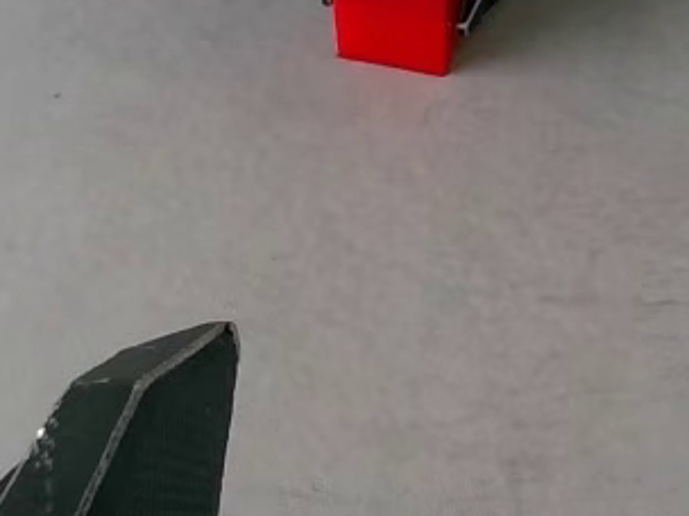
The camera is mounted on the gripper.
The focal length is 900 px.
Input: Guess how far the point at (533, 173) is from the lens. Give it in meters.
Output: Approximately 0.215 m.
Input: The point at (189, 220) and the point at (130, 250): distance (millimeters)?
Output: Approximately 15 mm.
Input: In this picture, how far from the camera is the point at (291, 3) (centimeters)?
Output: Approximately 26.4 cm.
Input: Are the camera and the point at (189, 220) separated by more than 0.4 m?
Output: No.
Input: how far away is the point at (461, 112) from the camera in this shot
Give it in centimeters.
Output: Approximately 23.1 cm.
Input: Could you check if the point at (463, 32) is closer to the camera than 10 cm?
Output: No.
